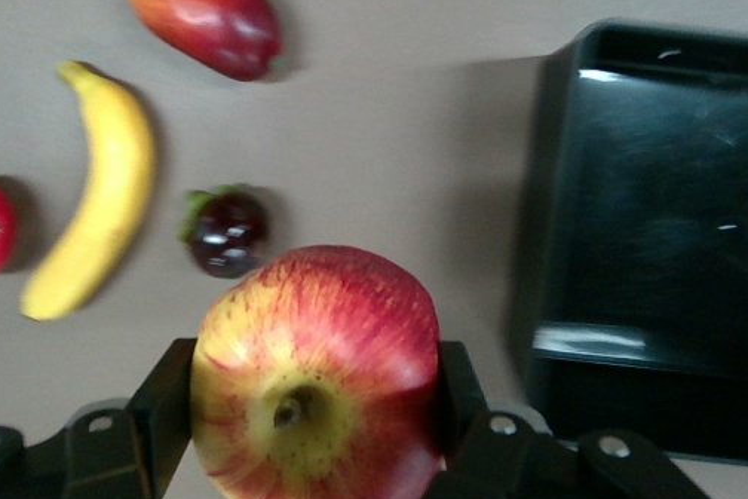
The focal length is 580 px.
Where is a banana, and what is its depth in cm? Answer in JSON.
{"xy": [97, 236], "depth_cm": 39.7}
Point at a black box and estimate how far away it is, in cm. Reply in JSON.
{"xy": [667, 306], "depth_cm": 42.6}
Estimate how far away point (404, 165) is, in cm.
42.0
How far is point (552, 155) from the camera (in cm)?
34.4
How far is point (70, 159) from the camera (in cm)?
42.9
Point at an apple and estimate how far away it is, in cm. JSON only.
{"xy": [313, 369], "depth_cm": 13.4}
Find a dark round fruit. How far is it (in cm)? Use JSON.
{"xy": [227, 235], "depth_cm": 37.8}
